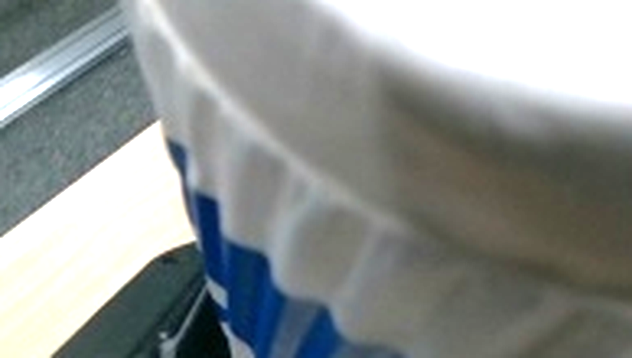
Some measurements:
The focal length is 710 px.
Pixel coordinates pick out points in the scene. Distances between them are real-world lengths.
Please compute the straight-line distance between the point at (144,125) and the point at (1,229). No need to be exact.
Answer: 0.3 m.
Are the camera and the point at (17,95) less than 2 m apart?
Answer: Yes.
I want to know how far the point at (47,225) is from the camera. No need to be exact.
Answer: 0.5 m.
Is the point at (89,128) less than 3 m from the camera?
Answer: Yes.
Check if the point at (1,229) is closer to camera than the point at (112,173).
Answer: No.
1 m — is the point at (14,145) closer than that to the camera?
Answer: No.
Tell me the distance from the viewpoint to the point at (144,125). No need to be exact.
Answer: 1.4 m.
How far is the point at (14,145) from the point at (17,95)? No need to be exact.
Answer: 0.1 m.
